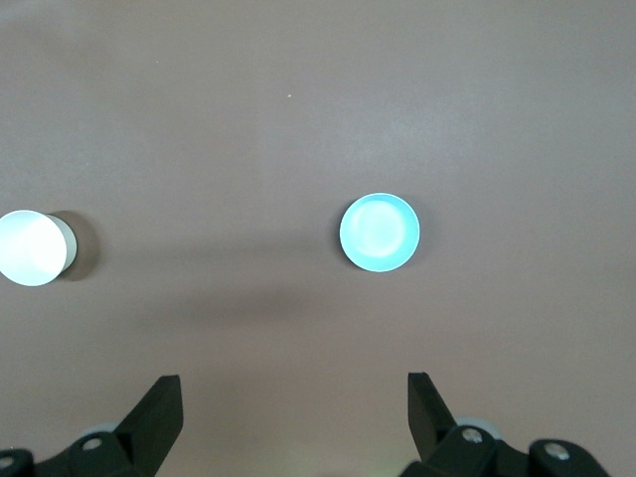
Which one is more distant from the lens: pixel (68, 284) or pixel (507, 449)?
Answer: That's pixel (68, 284).
